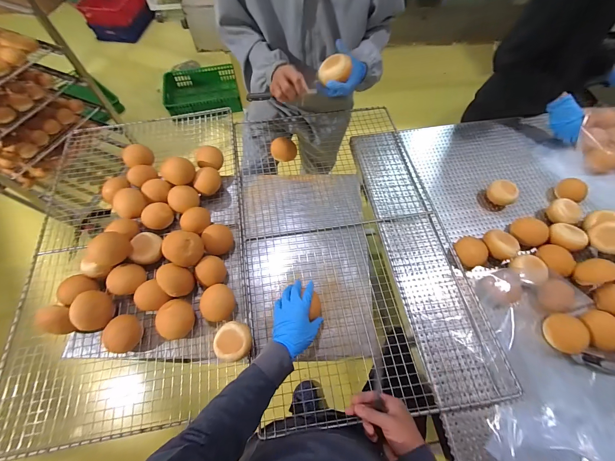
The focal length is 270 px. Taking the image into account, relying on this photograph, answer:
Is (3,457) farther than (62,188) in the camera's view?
No

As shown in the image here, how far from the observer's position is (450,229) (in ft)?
2.420

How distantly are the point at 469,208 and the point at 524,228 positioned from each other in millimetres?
139

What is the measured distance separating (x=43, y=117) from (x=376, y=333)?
1.743 metres

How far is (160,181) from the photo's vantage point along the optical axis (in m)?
0.753

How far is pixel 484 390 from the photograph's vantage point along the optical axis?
1.825ft

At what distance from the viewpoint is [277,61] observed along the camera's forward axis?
0.676 m

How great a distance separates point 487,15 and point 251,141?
5.034ft

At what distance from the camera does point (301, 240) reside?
0.717m

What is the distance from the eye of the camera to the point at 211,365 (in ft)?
1.884

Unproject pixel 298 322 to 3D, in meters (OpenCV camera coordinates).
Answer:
(-0.018, 0.186, 0.542)

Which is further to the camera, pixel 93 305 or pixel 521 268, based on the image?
pixel 521 268

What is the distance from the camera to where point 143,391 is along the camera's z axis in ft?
1.833

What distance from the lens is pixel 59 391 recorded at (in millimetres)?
559

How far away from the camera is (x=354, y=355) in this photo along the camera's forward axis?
586 mm

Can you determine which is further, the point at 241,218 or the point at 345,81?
the point at 241,218

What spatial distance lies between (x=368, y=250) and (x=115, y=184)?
0.711m

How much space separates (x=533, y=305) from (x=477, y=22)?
1.634 metres

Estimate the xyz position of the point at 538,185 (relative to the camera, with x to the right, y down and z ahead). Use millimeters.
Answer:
(697, -136, 809)

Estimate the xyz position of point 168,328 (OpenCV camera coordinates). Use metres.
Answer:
(-0.306, 0.215, 0.591)

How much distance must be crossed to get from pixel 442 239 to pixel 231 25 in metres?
0.804
